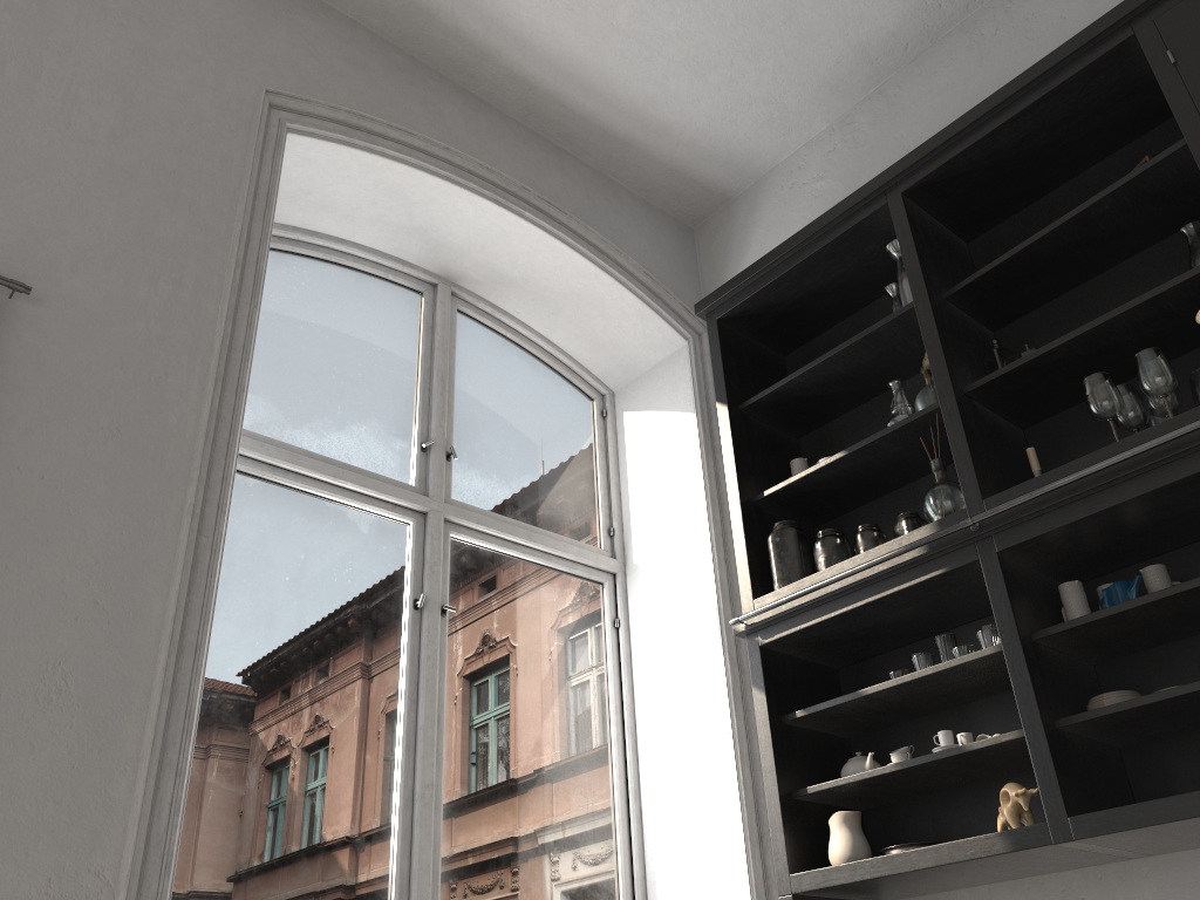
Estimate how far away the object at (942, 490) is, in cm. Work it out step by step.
Edge pixels: (936, 413), (963, 509)
True size ≈ 28.0 cm
Size in the image = √((963 - 936)² + (509 - 413)²) = 100 px
Focal length ≈ 1040 px
Depth = focal length · true size / size in the image = 1040 · 28.0 / 100 = 291.2 cm
